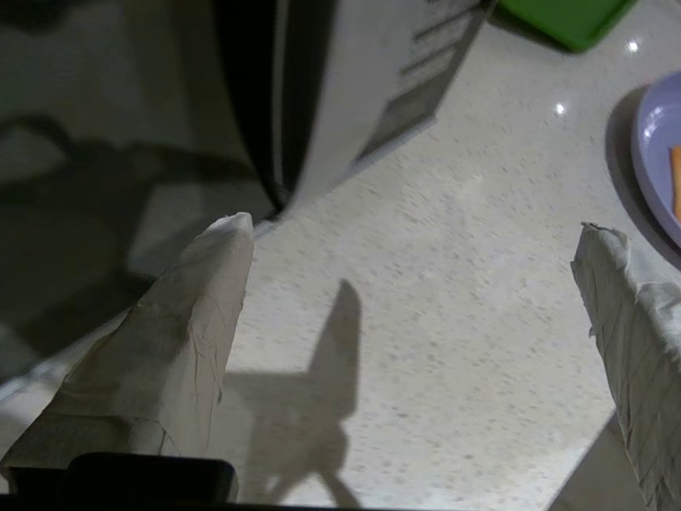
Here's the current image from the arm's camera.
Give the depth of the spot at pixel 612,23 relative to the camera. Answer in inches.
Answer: It's about 15.7 in away.
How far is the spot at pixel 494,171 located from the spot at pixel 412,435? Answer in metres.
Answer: Around 0.192 m.
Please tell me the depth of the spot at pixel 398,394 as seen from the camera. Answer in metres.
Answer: Roughly 0.264 m.
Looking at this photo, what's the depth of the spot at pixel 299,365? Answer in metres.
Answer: Approximately 0.262 m.
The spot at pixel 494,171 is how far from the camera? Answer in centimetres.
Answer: Approximately 34.3 cm.
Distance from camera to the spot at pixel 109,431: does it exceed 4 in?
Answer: no
